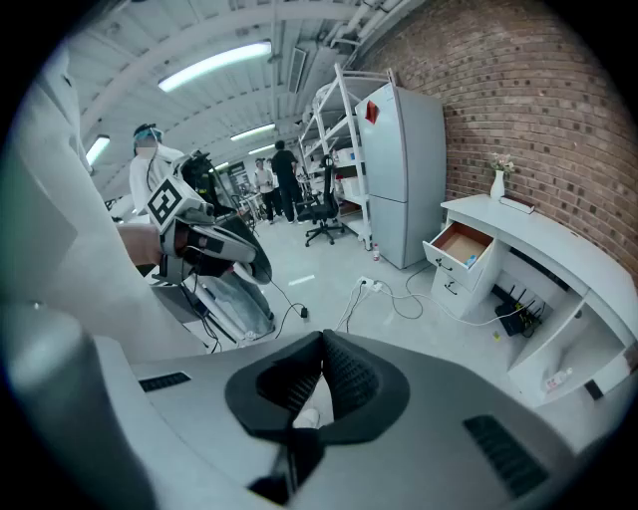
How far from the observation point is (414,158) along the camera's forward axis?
3.049 ft

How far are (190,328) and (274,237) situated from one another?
2076mm

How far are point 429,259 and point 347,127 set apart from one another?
62.58 inches

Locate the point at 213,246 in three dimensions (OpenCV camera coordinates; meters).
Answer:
(-0.171, -0.015, 0.212)

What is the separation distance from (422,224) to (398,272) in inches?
21.11

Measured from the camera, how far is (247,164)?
172.80 inches

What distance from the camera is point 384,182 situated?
3.977 ft

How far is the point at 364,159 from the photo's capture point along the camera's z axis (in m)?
1.350

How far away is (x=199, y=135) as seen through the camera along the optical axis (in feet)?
8.546

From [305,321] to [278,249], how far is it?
147.7cm

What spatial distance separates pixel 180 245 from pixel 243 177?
562.8cm

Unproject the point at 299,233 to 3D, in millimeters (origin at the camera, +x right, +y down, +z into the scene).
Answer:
(-395, -412, 2773)

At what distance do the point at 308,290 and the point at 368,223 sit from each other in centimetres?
103.7

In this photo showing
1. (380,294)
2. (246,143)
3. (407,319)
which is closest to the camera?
(407,319)

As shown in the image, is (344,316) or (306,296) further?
(306,296)

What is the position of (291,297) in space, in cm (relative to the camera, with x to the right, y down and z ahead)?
(-30.4, 43.5, 152.5)

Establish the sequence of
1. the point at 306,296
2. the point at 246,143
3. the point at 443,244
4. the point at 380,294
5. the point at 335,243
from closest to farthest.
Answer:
the point at 443,244, the point at 380,294, the point at 306,296, the point at 335,243, the point at 246,143

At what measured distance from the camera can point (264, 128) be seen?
11.492ft

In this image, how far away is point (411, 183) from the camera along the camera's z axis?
1.025m

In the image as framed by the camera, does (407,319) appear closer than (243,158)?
Yes

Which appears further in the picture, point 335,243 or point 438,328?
point 335,243

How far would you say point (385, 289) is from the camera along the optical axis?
1340 mm

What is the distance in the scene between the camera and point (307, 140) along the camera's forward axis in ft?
10.187
